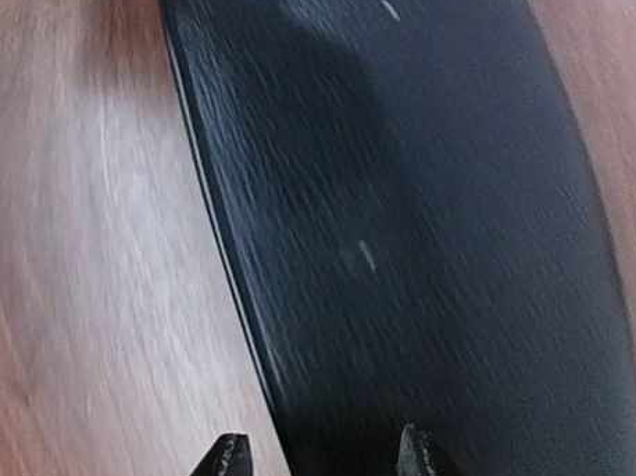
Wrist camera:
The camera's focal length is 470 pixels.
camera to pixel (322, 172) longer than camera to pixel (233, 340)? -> no
